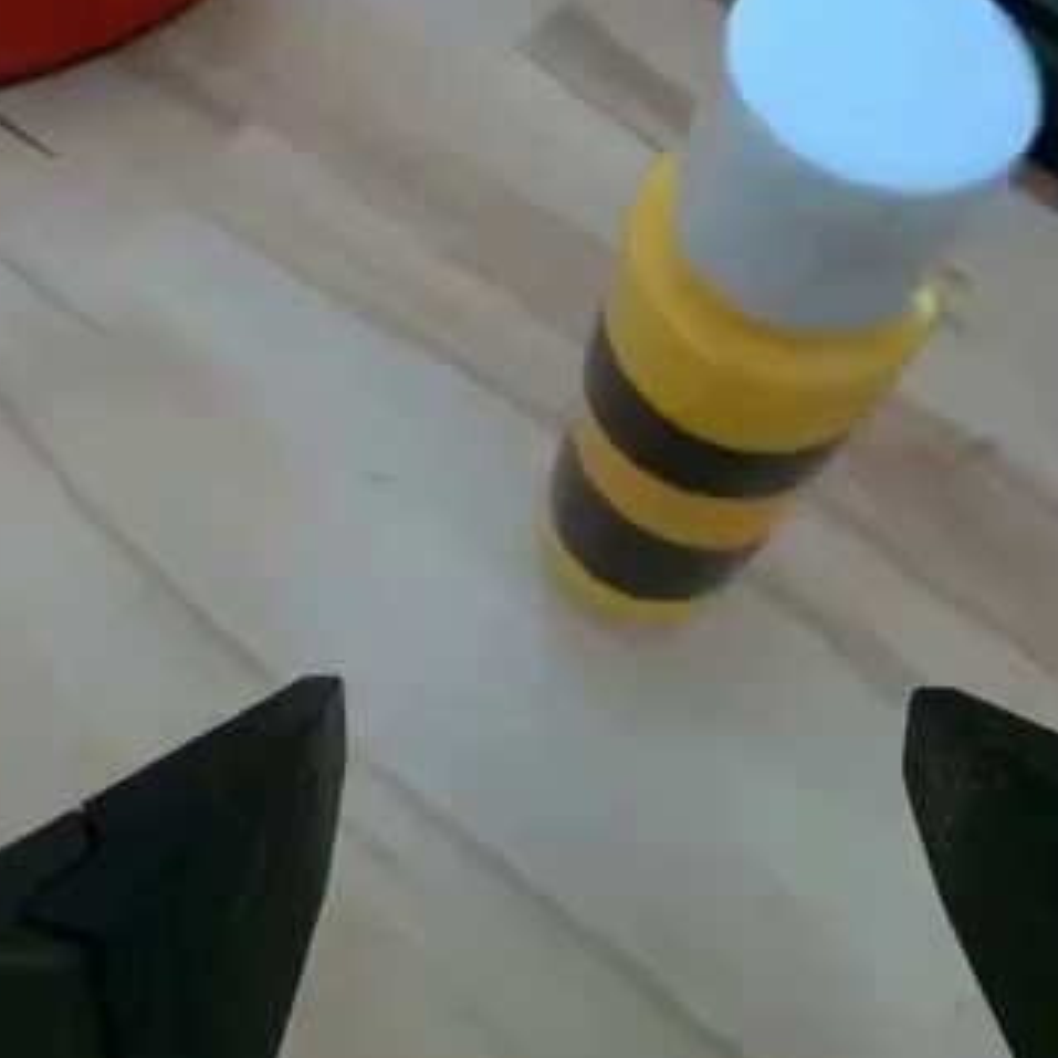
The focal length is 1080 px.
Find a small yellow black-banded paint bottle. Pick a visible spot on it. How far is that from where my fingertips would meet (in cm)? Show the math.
Where the fingertips would meet: pixel (637, 725), depth ≈ 10.9 cm
Small yellow black-banded paint bottle: pixel (867, 124), depth ≈ 8.6 cm
Forward = object depth − fingertip depth = 8.6 − 10.9 = -2.3 cm
Right of the fingertips ≈ 1.6 cm
Down from the fingertips ≈ -5.2 cm
Distance = √(forward² + right² + down²) = √((-2.3)² + 1.6² + (-5.2)²) = 5.9 cm
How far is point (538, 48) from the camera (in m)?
0.22
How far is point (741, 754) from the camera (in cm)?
16.6
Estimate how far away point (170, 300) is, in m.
0.19
